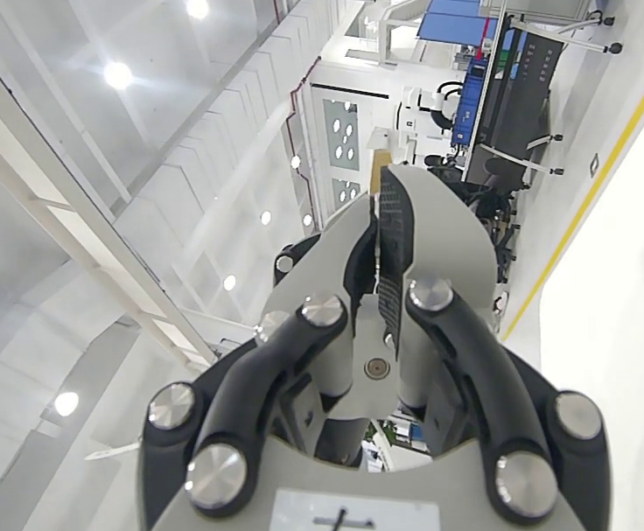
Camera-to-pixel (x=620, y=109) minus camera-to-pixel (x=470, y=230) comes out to one hundred seventy-nine centimetres.
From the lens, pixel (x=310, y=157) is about five hundred ninety-six centimetres away.
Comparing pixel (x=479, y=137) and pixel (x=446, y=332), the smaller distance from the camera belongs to pixel (x=446, y=332).
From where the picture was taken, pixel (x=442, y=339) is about eight centimetres away.
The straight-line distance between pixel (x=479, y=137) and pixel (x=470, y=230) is three hundred thirteen centimetres.
